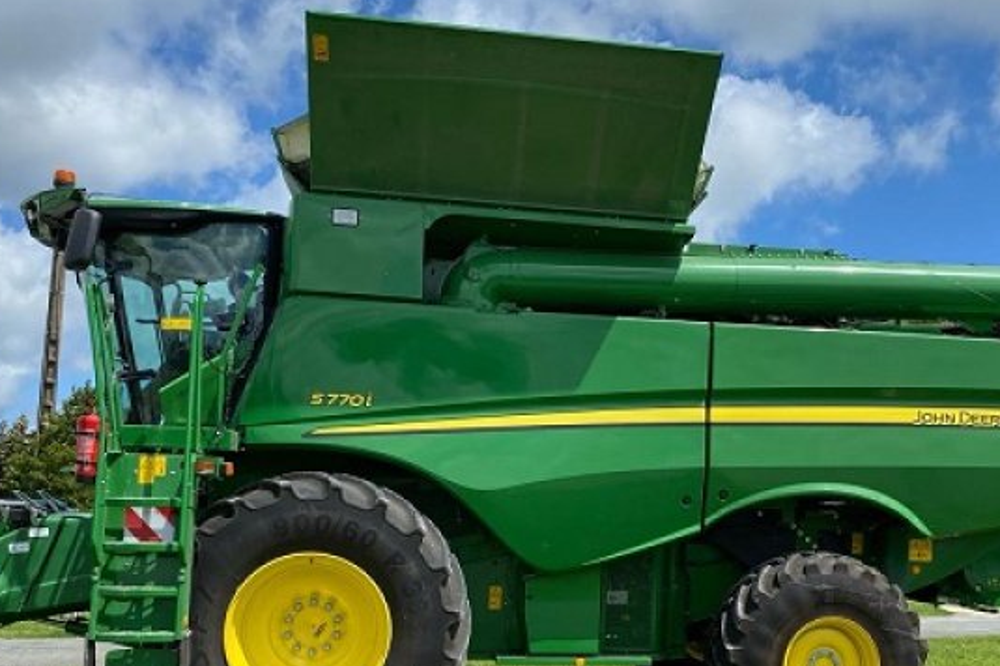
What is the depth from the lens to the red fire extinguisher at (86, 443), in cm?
607.4
